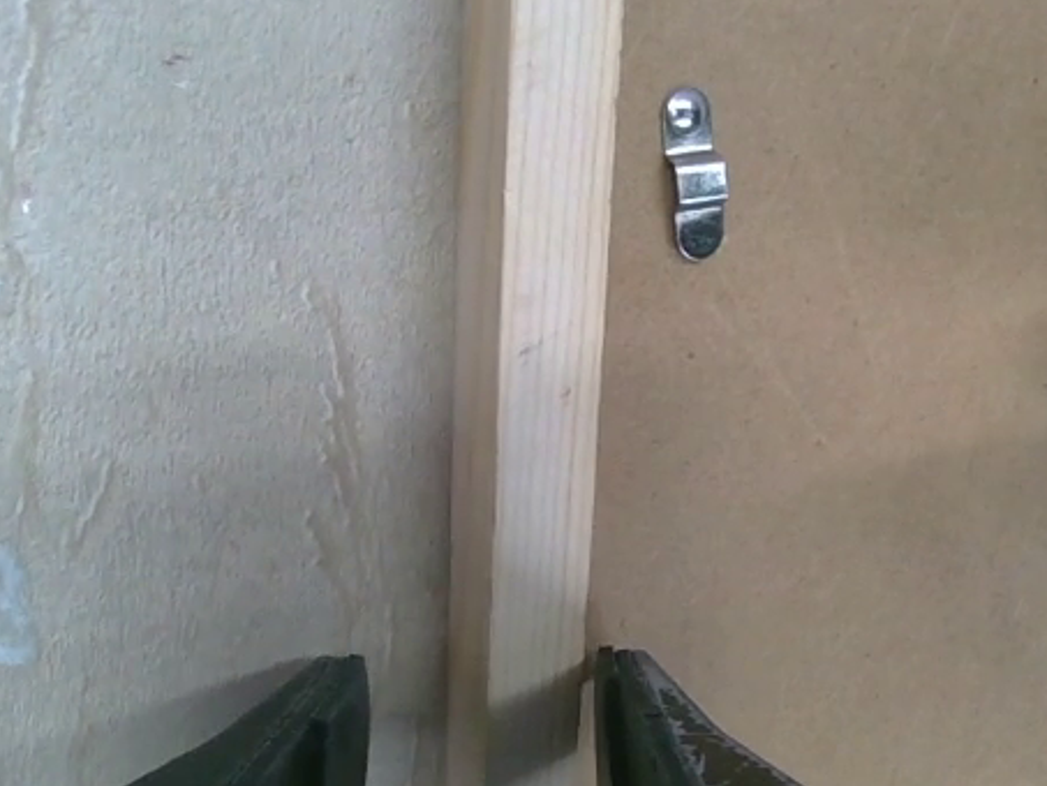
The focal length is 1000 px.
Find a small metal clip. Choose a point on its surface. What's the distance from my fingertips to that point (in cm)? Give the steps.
Where the fingertips would meet: at (485, 673), depth ~ 14.8 cm
Small metal clip: at (689, 114), depth ~ 14.6 cm
Ahead = object depth - fingertip depth = 14.6 - 14.8 = -0.2 cm
Right of the fingertips ~ 3.0 cm
Down from the fingertips ~ -8.2 cm
Straight-line distance = sqrt(ahead**2 + right**2 + down**2) = sqrt((-0.2)**2 + 3.0**2 + (-8.2)**2) = 8.7 cm
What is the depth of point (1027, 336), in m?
0.175
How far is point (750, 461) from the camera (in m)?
0.167
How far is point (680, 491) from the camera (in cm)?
16.4
